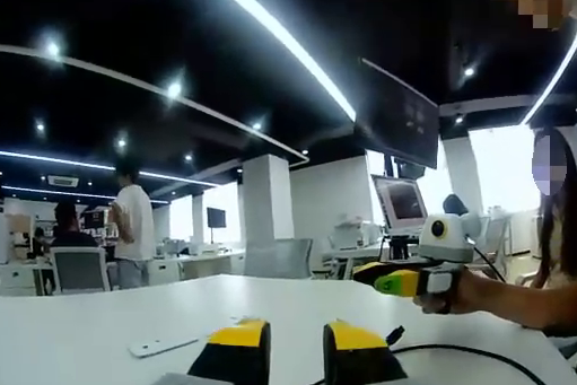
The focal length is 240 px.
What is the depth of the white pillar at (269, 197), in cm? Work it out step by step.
Physical span ≈ 92.3 cm
Opposite edges: (242, 200), (290, 196)
Span in pixels = sqrt((290 - 242)^2 + (200 - 196)^2) = 48 px
Distance from the camera = focal length * physical span / span in pixels = 240 * 92.3 / 48 = 461.5 cm
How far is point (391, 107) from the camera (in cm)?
81.2
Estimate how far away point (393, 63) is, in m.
2.28
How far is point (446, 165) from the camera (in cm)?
375.8
